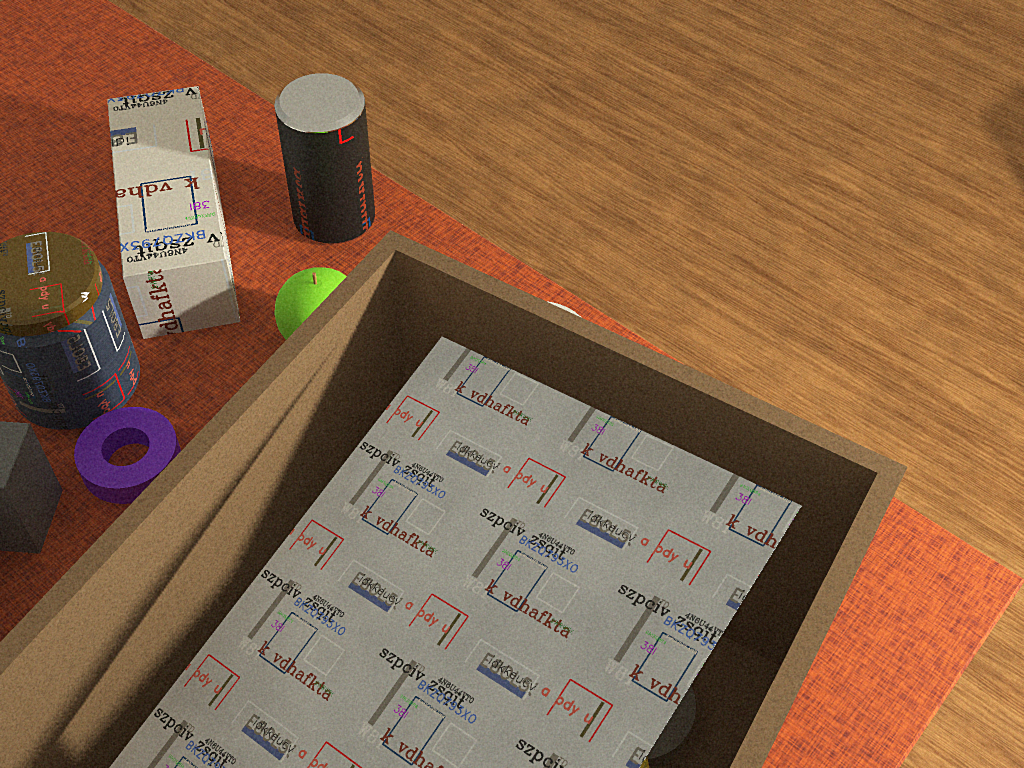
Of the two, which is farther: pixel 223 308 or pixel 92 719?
pixel 223 308

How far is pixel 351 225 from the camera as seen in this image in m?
0.962

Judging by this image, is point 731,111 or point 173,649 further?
point 731,111

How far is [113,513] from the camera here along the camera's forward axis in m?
0.819

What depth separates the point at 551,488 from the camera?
0.575 metres

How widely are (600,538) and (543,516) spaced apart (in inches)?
1.19

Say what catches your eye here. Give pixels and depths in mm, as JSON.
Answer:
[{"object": "can", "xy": [326, 157], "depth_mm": 901}, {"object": "jar", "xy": [62, 332], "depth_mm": 787}]

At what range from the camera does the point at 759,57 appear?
7.754 feet

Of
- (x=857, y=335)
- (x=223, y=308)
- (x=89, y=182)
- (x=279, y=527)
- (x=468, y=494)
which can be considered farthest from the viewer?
(x=857, y=335)

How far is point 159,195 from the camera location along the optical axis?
90.9 centimetres

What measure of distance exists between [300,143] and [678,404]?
40.1 centimetres

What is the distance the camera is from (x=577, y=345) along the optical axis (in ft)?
2.106

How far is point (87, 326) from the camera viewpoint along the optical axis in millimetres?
794

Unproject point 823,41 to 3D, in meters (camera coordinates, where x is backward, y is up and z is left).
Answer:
(-2.399, 0.670, -0.609)

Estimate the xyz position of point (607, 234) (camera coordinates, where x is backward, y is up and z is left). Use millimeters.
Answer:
(-2058, 251, -160)

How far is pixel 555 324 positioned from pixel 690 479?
0.411 feet

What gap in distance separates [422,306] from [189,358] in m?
0.281

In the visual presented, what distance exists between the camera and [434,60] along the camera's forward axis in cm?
233.7
